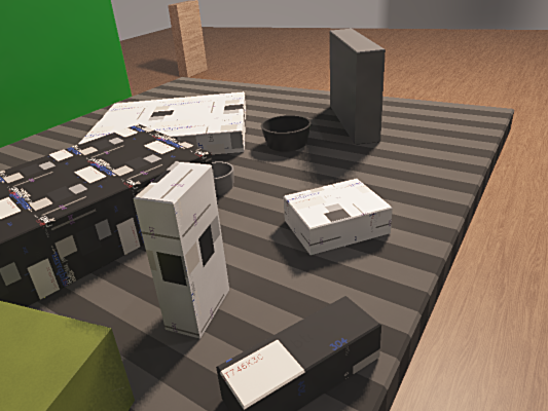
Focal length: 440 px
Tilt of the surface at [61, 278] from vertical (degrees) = 0°
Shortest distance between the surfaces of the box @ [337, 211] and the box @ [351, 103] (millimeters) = 123 mm
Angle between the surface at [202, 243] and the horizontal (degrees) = 90°
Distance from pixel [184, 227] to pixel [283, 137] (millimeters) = 262 mm
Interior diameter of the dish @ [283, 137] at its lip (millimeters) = 52 mm
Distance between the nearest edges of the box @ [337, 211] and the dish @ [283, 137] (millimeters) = 121 mm
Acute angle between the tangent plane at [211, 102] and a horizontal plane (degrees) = 0°
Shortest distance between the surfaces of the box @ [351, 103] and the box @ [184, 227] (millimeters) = 255 mm
